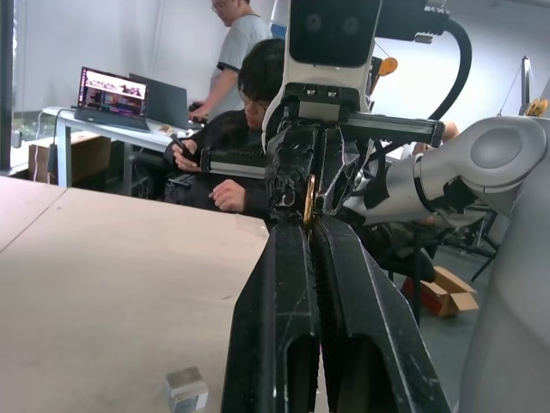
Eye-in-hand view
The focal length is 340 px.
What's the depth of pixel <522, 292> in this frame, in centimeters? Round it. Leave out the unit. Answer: 23
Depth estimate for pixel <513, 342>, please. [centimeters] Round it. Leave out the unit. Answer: 24
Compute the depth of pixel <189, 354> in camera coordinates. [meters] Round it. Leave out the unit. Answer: 0.32
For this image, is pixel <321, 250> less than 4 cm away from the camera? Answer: No.
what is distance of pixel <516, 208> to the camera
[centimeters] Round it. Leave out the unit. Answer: 25
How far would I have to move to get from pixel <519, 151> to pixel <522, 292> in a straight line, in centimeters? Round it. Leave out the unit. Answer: 11
